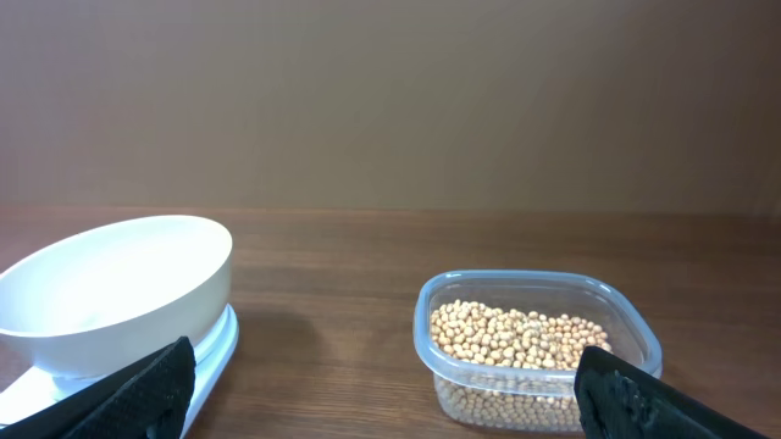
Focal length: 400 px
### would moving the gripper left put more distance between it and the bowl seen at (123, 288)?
nope

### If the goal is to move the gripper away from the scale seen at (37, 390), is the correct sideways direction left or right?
right

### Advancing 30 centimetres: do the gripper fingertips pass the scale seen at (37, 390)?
yep

